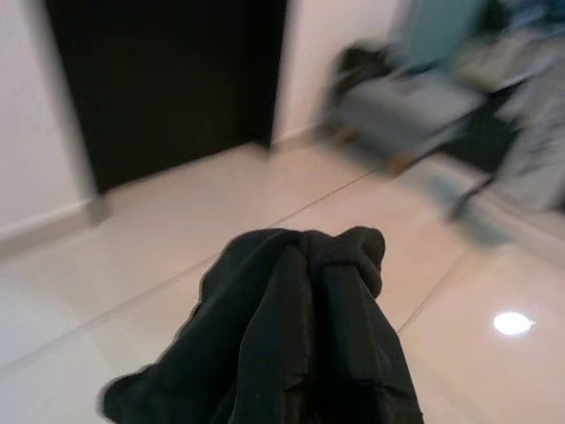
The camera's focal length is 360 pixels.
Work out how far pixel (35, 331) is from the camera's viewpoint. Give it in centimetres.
83.6 cm
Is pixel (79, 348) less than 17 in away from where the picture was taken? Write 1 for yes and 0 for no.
0
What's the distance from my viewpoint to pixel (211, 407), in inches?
3.5 in
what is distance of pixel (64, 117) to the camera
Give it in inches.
35.2 in
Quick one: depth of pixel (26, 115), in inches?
33.1 in
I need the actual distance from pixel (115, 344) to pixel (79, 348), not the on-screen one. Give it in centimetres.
7.7 cm
